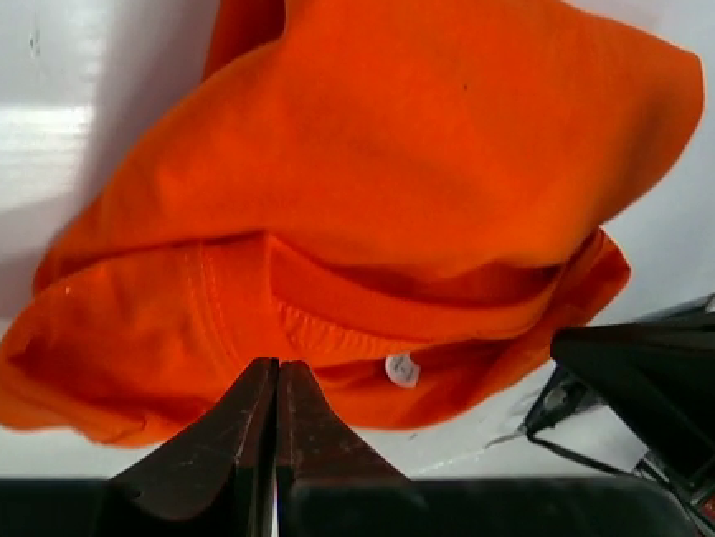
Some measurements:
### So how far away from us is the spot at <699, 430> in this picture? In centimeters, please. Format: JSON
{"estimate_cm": 26.6}

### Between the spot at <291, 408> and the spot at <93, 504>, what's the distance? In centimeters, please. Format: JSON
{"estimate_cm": 7.2}

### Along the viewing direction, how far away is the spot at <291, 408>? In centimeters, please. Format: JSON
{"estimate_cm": 10.7}

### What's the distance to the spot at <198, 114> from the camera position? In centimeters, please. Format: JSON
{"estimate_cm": 14.8}

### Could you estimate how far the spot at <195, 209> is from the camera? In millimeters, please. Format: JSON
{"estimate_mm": 159}

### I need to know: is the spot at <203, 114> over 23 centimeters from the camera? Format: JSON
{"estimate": false}

